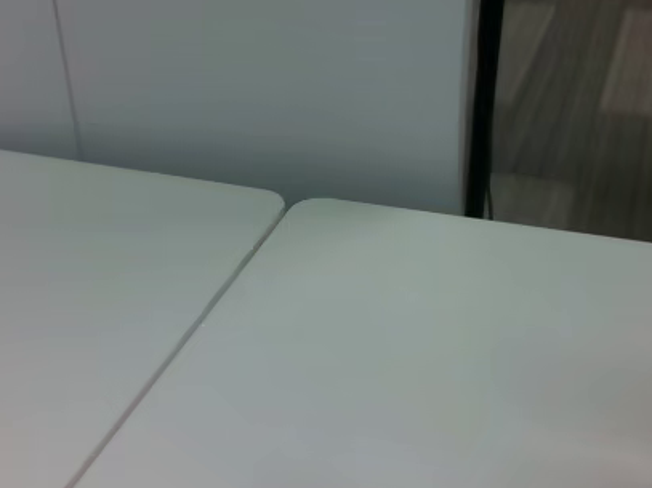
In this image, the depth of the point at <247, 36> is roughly 89.1 centimeters.
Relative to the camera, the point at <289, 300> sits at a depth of 75.5 centimeters.
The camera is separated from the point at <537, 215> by 216.2 centimeters.
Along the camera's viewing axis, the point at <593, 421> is 63.3 centimeters out.
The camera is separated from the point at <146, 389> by 66.7 centimeters.
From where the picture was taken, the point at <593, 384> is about 66.3 centimeters away.
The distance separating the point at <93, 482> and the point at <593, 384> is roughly 32.6 centimeters.
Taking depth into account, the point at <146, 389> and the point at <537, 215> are 161.1 centimeters apart.
